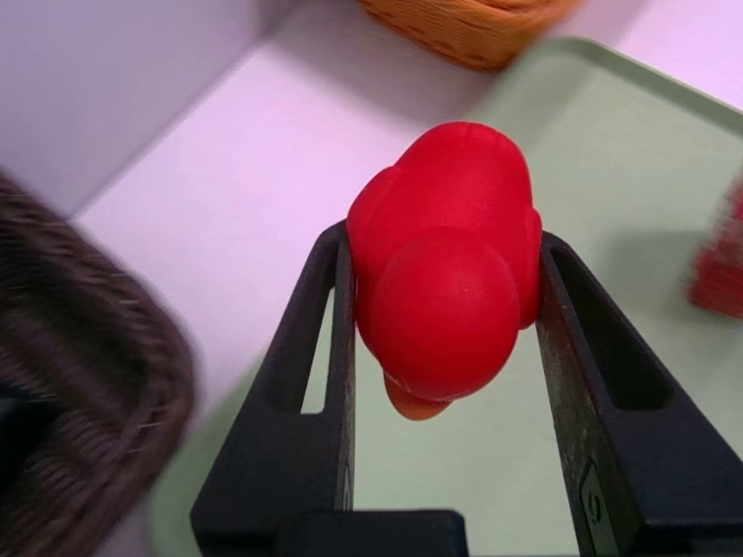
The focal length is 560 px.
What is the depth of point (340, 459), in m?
0.07
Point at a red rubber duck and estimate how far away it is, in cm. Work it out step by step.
Location: (442, 215)
Edges: (357, 278), (538, 261)
Size in pixels = √((538 - 357)² + (278 - 261)²) = 182 px
True size ≈ 3.5 cm
Distance = focal length × true size / size in pixels = 560 × 3.5 / 182 = 10.8 cm
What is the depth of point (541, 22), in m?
0.28
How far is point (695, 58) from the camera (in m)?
0.36
